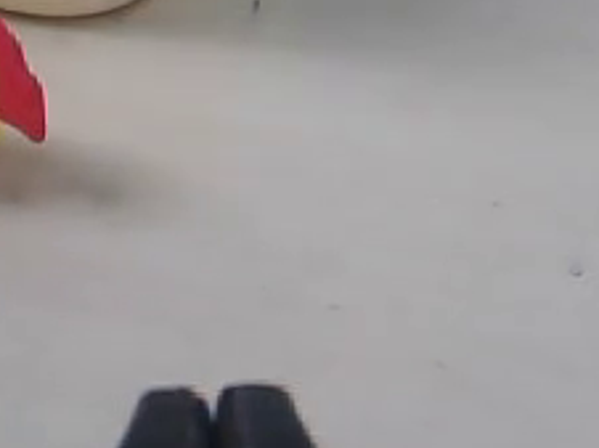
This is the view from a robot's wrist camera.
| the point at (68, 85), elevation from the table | 0.0 inches |
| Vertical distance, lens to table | 10.6 inches |
